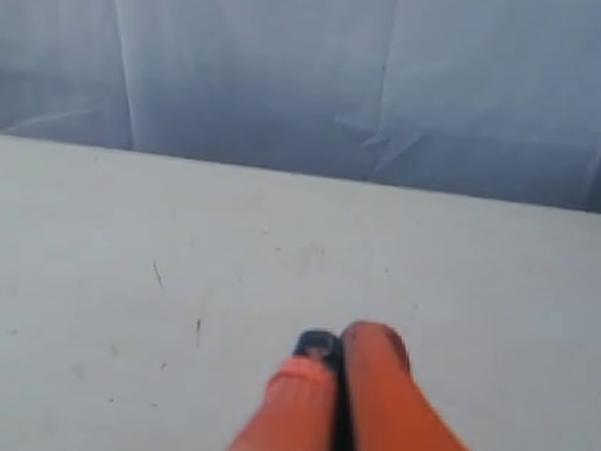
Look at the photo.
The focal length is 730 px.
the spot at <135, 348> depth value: 52 centimeters
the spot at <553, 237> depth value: 64 centimeters
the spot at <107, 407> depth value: 49 centimeters
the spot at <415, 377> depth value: 52 centimeters
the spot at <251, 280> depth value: 57 centimeters
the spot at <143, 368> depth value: 51 centimeters
